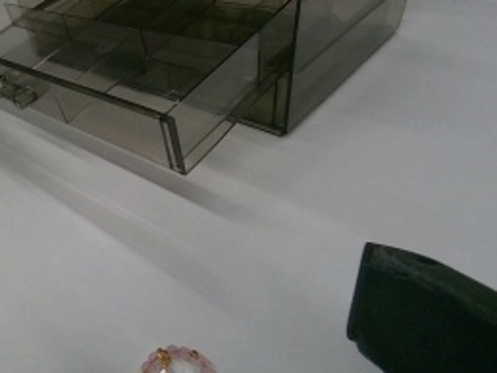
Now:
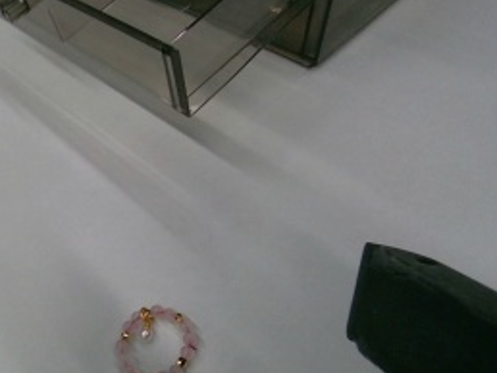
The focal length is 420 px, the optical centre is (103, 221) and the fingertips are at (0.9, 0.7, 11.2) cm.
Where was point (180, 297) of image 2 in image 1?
[193, 337]
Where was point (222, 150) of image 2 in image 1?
[215, 207]
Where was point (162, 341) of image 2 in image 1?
out of view
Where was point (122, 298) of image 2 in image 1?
[137, 342]
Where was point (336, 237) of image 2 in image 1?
[329, 273]
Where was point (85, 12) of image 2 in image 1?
[89, 95]
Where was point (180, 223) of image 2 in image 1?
[184, 271]
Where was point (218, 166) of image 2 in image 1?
[213, 219]
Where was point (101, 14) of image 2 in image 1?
[104, 95]
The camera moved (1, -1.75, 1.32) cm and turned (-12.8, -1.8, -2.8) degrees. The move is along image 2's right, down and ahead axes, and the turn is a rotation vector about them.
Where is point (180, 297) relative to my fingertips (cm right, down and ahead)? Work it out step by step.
Same point in image 1: (193, 337)
Lens distortion: small
Corrected for the turn = (193, 337) rotated by (12.8, 1.8, 2.8) degrees = (200, 245)
Parallax in y = 245 - 297 = -52 px
Pixels from centre = 245 - 221 = 24 px
Depth = (focal length * move down - pixels from centre * move ahead) / parallax = (420 * (-1.75) - 24 * 1.32) / (-52) = (-735 - 31.68) / (-52) = -766.68 / (-52) = 14.7 cm
Right of the camera = (x - centre x) * depth / focal length = (180 - 103) * 14.7 / 420 = 2.7 cm
Down from the camera = (y - centre y) * depth / focal length = (297 - 221) * 14.7 / 420 = 2.7 cm
From the fingertips = (right, down, depth) - fingertips = (2.7, 2.7, 14.7) - (0.9, 0.7, 11.2) = (1.8, 2.0, 3.5) cm
Between the fingers? no
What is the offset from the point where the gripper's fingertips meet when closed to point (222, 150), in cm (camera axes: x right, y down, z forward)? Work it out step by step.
Same point in image 1: (215, 207)
Lens distortion: small
Corrected for the turn = (215, 207) rotated by (12.8, 1.8, 2.8) degrees = (236, 116)
Parallax in y = 116 - 150 = -34 px
Pixels from centre = 116 - 221 = -105 px
Depth = (focal length * move down - pixels from centre * move ahead) / parallax = (420 * (-1.75) - (-105) * 1.32) / (-34) = (-735 - (-138.6)) / (-34) = -596.4 / (-34) = 17.5 cm
Right of the camera = (x - centre x) * depth / focal length = (222 - 103) * 17.5 / 420 = 5.0 cm
Down from the camera = (y - centre y) * depth / focal length = (150 - 221) * 17.5 / 420 = -3.0 cm
From the fingertips = (right, down, depth) - fingertips = (5.0, -3.0, 17.5) - (0.9, 0.7, 11.2) = (4.1, -3.7, 6.3) cm
Between the fingers? no
